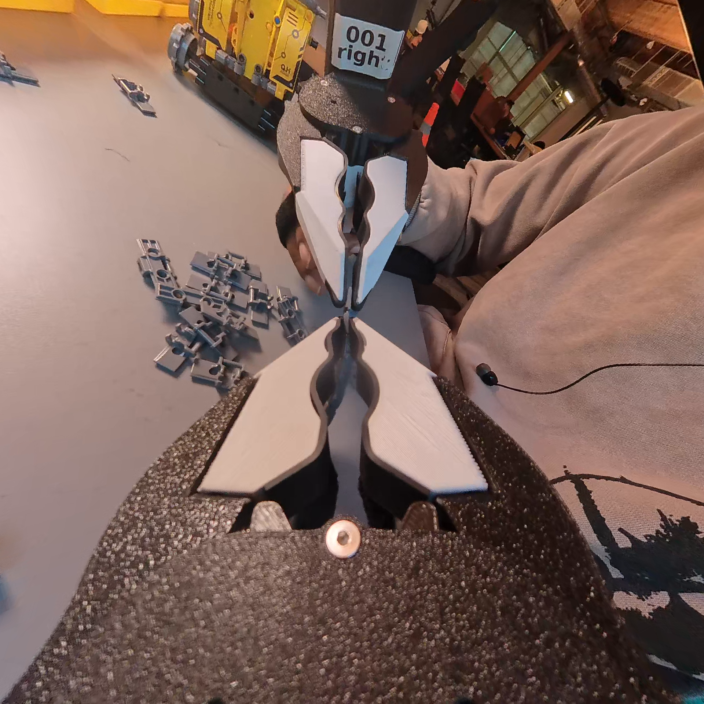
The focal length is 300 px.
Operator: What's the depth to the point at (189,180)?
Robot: It's about 0.235 metres away.
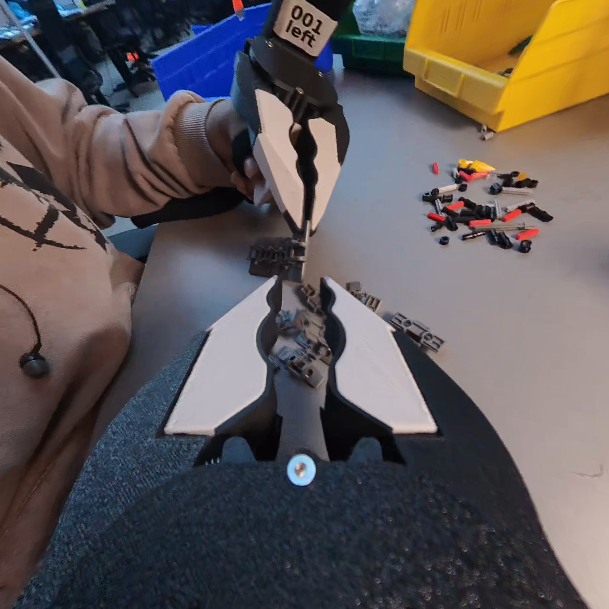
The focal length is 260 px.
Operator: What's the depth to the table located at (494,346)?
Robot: It's about 0.168 metres away.
